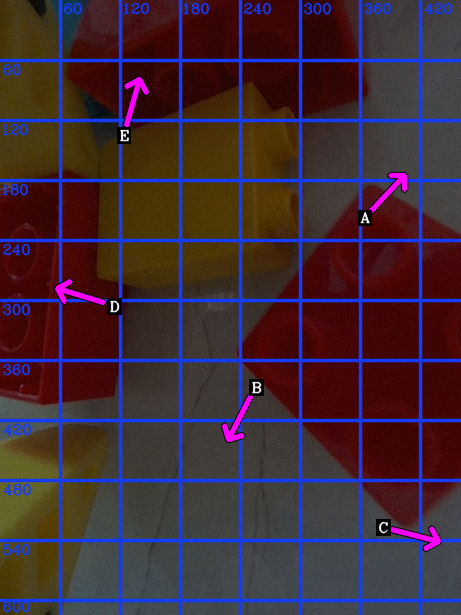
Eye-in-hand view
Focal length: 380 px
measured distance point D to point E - 4 centimeters
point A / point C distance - 6 centimeters
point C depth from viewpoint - 6 centimeters
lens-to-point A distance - 7 centimeters
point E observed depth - 7 centimeters
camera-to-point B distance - 8 centimeters
